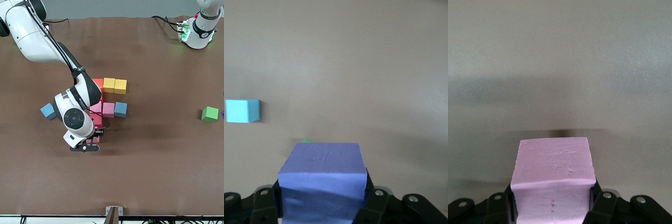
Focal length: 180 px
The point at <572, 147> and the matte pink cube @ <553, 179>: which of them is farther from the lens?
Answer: The point at <572, 147>
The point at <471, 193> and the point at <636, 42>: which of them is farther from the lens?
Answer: The point at <471, 193>
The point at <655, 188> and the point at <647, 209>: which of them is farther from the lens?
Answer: The point at <655, 188>
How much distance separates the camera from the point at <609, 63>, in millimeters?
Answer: 195 mm
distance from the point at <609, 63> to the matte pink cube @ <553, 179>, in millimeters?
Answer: 135 mm
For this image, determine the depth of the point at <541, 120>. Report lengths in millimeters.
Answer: 214 mm
